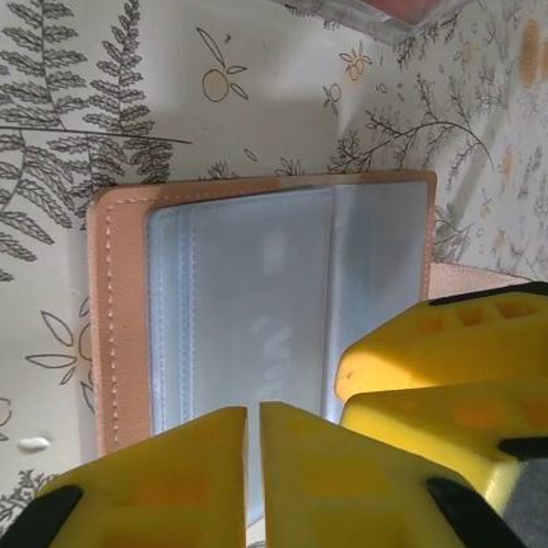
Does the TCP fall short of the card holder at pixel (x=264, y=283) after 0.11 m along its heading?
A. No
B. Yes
A
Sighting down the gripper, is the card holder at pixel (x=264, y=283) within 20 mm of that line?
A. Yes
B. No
A
